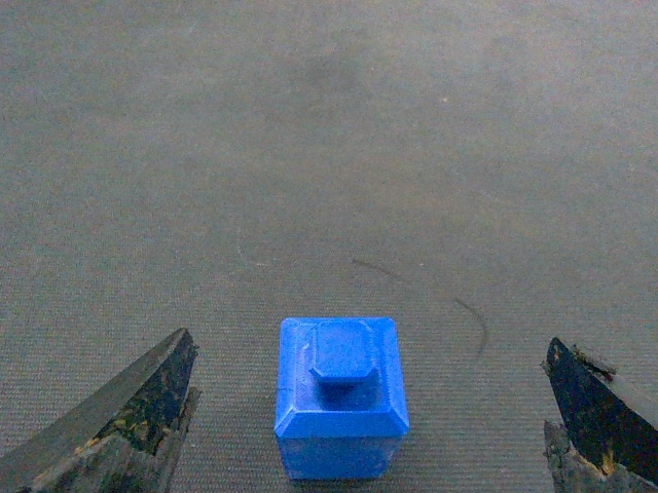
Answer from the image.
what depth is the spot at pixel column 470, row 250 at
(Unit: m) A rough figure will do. Approximately 0.29 m
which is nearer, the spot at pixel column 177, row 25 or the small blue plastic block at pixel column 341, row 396 The small blue plastic block at pixel column 341, row 396
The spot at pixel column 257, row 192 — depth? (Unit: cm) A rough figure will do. Approximately 32 cm
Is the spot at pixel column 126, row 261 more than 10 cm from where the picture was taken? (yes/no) Yes
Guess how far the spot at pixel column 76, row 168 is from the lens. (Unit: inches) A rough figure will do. Approximately 13 in
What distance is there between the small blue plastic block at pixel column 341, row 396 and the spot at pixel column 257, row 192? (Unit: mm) Approximately 218 mm
